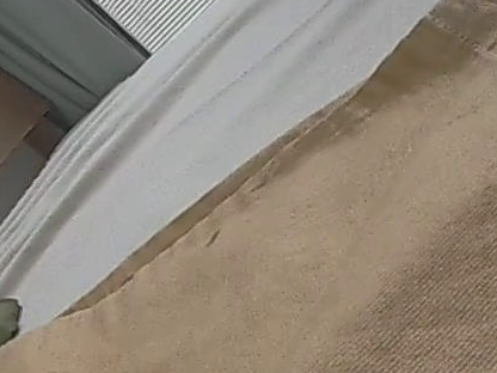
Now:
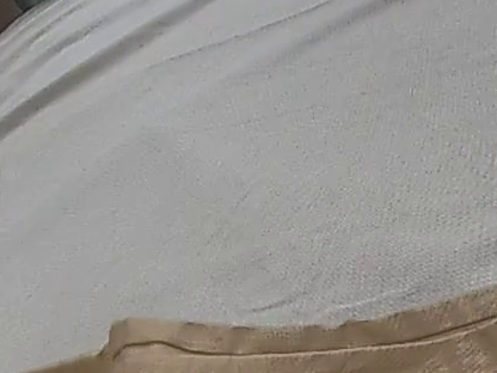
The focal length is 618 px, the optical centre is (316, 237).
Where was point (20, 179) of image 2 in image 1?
[42, 305]
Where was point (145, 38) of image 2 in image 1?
[159, 113]
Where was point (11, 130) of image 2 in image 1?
[42, 252]
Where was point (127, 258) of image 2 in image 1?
out of view
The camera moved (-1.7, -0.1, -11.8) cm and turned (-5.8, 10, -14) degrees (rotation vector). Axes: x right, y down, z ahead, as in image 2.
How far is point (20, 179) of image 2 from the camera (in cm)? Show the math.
In image 1: (42, 305)
Lens distortion: too large to triangulate
Depth by eye: about 51.6 cm
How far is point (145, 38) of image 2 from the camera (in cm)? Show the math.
In image 1: (159, 113)
Lens distortion: too large to triangulate
Depth by eye: about 62.9 cm
